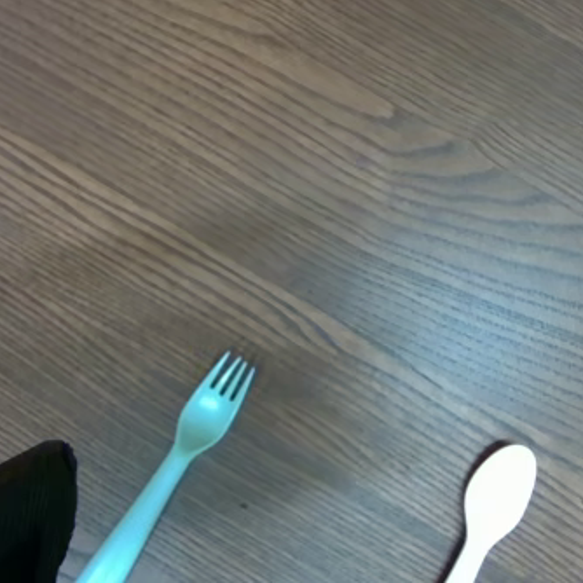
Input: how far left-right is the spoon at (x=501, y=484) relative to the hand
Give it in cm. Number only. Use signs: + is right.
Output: 7.8
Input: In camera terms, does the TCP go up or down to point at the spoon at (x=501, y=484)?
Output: down
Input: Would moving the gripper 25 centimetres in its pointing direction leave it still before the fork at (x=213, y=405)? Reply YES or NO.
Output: NO
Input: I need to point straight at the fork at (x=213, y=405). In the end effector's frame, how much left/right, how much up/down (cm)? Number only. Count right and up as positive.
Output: [-7.5, -12.2]
